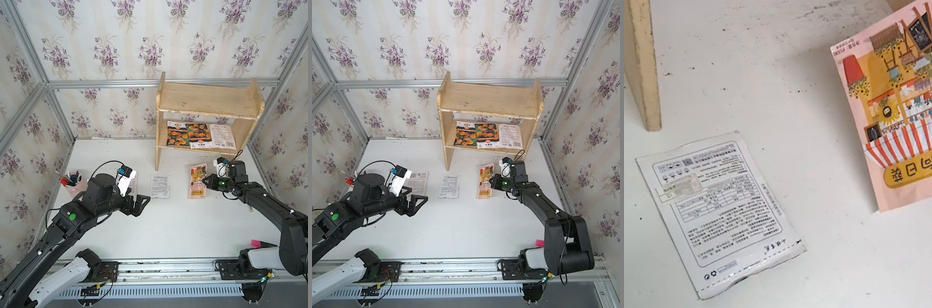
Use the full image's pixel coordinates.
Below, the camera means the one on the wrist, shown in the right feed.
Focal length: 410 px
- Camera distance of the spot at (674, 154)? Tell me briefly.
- That's 43.0 centimeters.
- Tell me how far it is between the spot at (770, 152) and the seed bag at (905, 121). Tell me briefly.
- Roughly 14.7 centimeters in a straight line.
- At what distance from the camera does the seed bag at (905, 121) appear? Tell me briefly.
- Depth: 39.3 centimeters.
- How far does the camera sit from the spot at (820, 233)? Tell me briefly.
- That's 40.9 centimeters.
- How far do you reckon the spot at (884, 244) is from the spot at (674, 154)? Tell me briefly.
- I'd say 22.8 centimeters.
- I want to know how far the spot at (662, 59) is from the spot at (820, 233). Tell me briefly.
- roughly 24.9 centimeters
